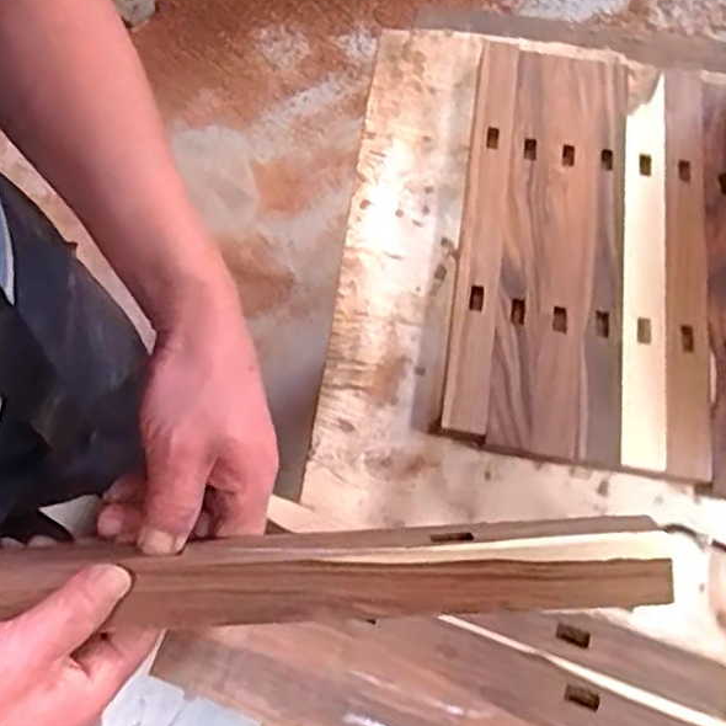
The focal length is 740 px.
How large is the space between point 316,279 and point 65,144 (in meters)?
0.99

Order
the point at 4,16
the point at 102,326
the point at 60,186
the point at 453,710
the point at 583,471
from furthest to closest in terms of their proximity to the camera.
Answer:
the point at 102,326 > the point at 583,471 > the point at 453,710 > the point at 60,186 > the point at 4,16

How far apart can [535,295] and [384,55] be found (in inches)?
10.21

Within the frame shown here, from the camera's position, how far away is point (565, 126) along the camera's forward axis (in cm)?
56.8

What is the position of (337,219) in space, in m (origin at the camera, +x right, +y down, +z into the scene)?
(-0.048, -0.275, 1.372)

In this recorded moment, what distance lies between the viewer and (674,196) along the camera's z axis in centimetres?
56.3

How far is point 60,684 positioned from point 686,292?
452 millimetres

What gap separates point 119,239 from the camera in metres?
0.37

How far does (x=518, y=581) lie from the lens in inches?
13.72

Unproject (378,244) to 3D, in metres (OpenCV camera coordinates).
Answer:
(0.012, -0.095, 0.569)

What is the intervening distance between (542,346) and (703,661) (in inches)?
8.30

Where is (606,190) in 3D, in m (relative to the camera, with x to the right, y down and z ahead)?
(0.186, -0.135, 0.560)

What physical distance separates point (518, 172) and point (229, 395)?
314 mm

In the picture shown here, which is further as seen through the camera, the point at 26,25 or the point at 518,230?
the point at 518,230

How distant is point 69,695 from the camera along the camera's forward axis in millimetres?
345

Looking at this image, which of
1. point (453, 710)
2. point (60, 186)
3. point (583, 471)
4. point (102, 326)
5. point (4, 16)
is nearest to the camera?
point (4, 16)

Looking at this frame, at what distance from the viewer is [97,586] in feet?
1.13

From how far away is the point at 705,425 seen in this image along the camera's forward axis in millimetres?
506

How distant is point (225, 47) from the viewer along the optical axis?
4.797 ft

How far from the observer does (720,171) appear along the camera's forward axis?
56.4 centimetres

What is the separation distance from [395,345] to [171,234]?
0.748 ft

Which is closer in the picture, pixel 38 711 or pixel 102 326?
pixel 38 711

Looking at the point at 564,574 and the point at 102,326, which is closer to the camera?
the point at 564,574
